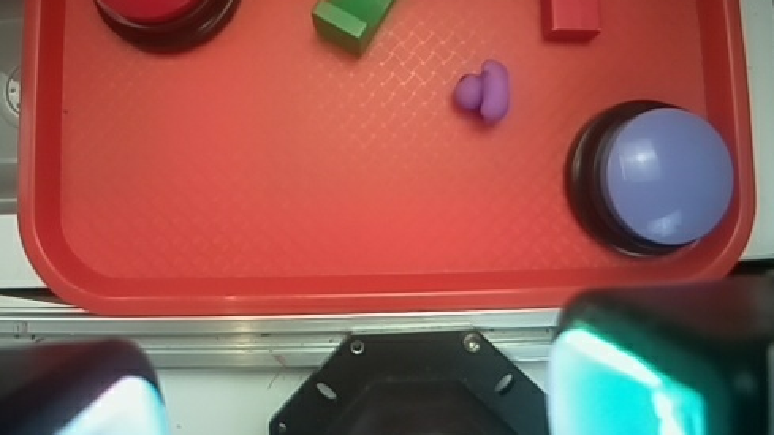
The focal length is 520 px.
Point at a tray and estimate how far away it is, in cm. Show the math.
Pixel: (260, 171)
Opposite edges: (26, 57), (741, 57)
Apparent span = 741 - 26 = 715 px
Actual span ~ 41.0 cm
Depth = focal length * actual span / apparent span = 520 * 41.0 / 715 = 29.8 cm
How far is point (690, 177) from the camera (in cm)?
26.5
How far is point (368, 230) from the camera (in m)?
0.294
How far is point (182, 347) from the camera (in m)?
0.288
